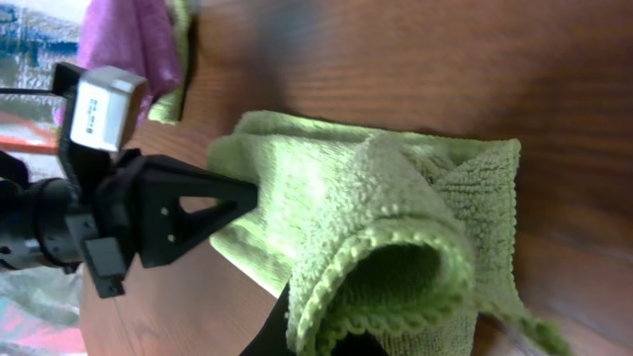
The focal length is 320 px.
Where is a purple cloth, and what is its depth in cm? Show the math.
Position in the image: (126, 41)
Edge pixels: (77, 60), (177, 60)
Span in pixels = 177 - 77 = 100 px
Physical span: about 10.9 cm
Distance from the camera = focal length * physical span / span in pixels = 320 * 10.9 / 100 = 34.9 cm
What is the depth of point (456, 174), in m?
0.12
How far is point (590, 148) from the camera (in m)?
0.11
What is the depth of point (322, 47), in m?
0.21
